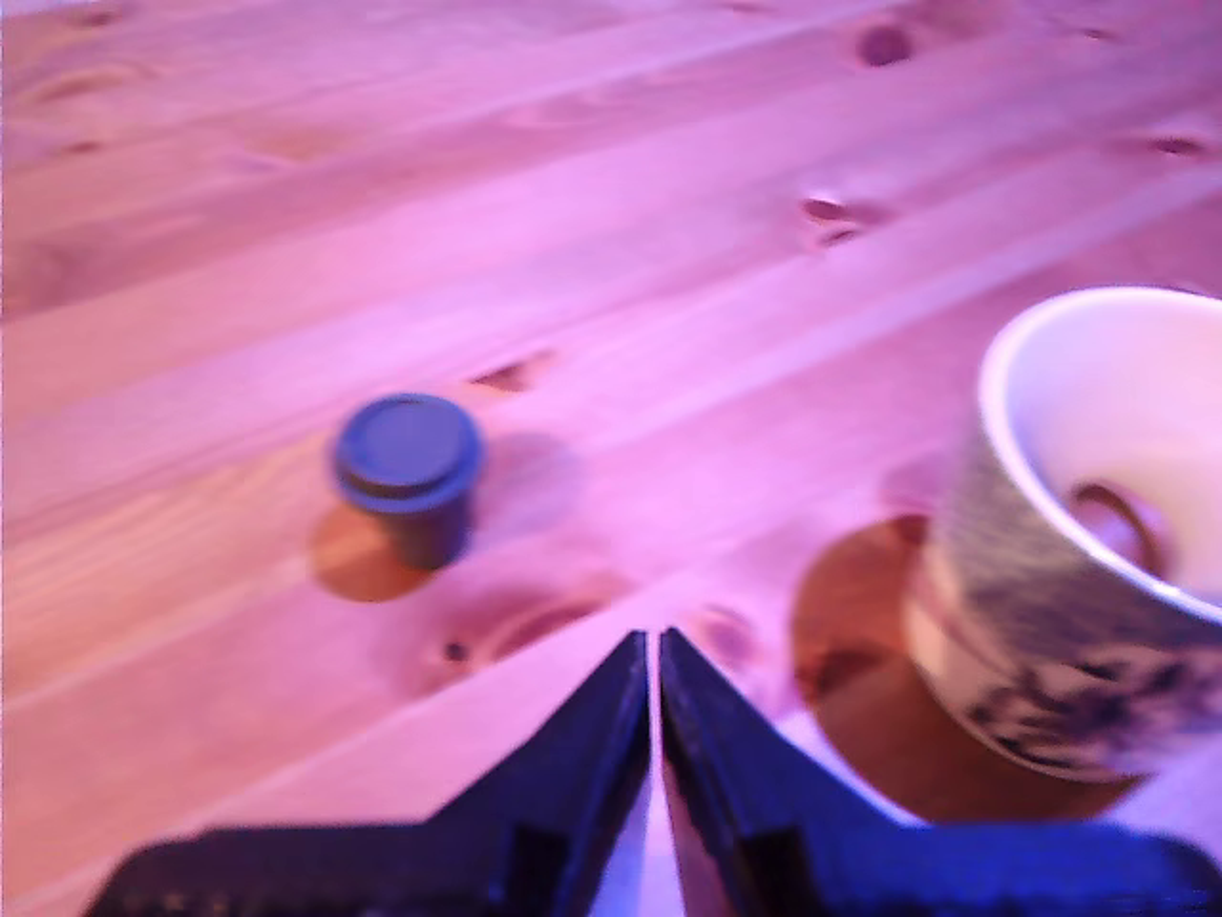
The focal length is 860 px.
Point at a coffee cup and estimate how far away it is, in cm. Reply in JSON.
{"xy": [1072, 650], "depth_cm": 15.8}
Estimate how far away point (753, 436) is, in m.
0.26
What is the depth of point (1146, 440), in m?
0.20
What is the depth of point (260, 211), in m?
0.32
